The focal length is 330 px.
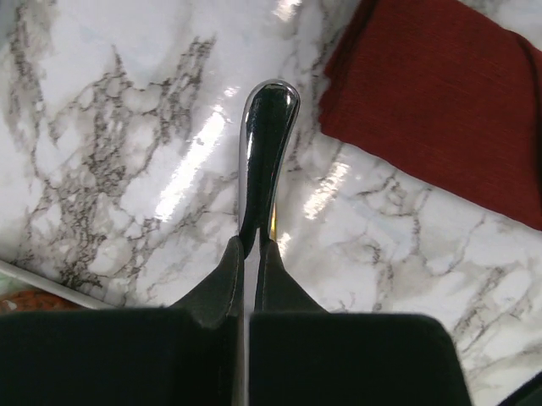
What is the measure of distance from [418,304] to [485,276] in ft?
0.180

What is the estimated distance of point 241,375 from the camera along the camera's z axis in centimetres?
7.0

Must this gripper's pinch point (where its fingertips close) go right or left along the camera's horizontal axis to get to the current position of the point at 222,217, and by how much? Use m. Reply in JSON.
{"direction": "left", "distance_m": 0.029}

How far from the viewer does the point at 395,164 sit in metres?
0.200

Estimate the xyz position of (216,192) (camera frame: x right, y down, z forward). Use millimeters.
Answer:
(-38, -10, 224)

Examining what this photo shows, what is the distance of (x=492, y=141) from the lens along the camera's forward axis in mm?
191

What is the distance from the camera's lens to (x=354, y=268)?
0.817 feet

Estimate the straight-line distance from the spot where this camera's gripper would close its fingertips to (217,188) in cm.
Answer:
8.6

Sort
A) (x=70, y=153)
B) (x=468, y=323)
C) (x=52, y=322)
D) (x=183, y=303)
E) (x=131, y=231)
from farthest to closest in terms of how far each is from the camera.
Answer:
(x=468, y=323) > (x=131, y=231) > (x=70, y=153) > (x=183, y=303) > (x=52, y=322)

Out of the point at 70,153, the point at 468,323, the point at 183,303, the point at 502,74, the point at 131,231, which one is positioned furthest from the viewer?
the point at 468,323

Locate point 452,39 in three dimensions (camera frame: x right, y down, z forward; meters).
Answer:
(0.092, -0.086, 0.168)

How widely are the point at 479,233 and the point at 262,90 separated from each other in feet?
0.682

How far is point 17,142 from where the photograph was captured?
20.9 centimetres

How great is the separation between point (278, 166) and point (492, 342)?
0.273 m

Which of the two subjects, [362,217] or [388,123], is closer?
[388,123]

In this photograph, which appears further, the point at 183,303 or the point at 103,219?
the point at 103,219

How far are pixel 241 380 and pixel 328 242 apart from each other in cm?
17.5

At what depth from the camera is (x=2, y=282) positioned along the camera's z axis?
0.239 meters

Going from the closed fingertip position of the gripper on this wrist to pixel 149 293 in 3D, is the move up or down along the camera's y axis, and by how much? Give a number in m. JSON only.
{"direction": "down", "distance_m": 0.047}

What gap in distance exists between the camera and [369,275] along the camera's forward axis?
0.826 feet

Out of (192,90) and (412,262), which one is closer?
(192,90)

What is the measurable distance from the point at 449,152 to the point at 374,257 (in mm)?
93

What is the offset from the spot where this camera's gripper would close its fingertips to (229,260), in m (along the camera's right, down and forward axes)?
(-0.009, 0.000, -0.033)

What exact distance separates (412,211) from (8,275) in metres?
0.293

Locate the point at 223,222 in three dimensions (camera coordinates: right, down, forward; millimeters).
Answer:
(-35, 11, 233)

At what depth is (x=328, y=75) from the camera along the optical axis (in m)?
0.196

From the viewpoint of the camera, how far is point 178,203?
227mm
